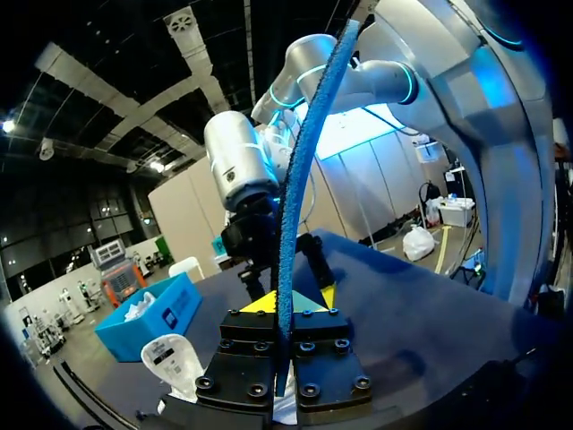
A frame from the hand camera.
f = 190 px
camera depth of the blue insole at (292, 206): 75 mm
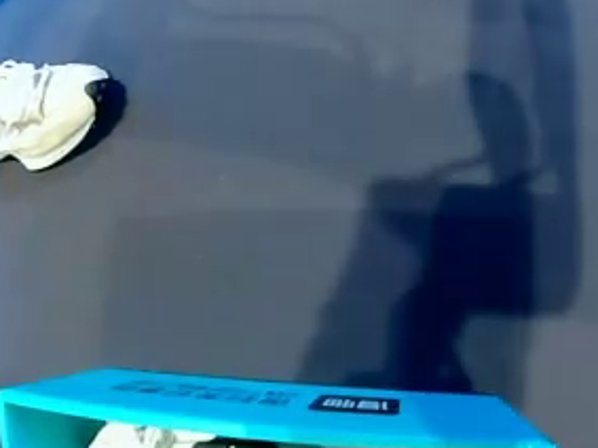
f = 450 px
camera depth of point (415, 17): 399 mm
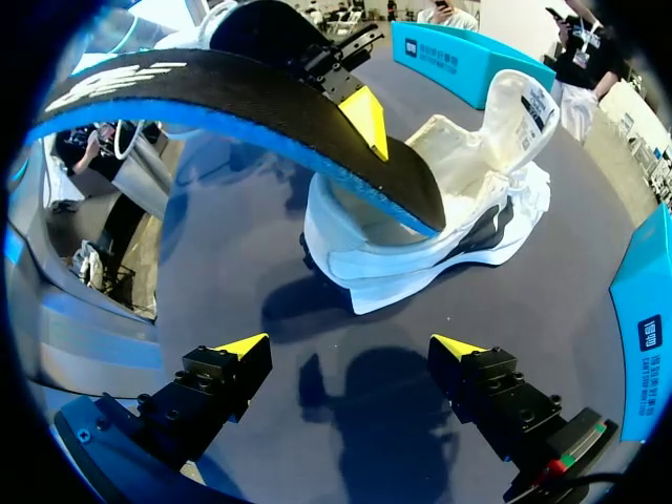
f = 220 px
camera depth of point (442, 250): 137 mm
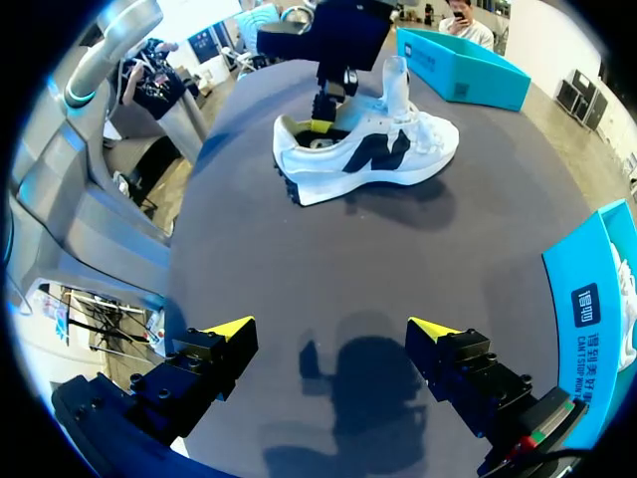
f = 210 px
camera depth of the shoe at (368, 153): 238 mm
